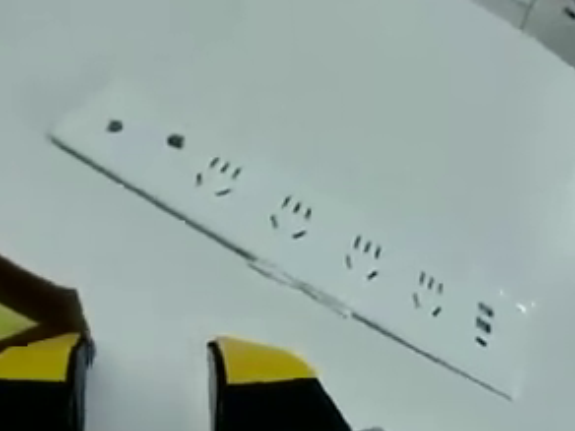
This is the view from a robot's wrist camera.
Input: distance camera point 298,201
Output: 216mm
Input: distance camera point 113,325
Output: 150mm
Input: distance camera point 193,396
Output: 146mm
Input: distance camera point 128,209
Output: 182mm
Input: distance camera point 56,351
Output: 91mm
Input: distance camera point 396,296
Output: 202mm
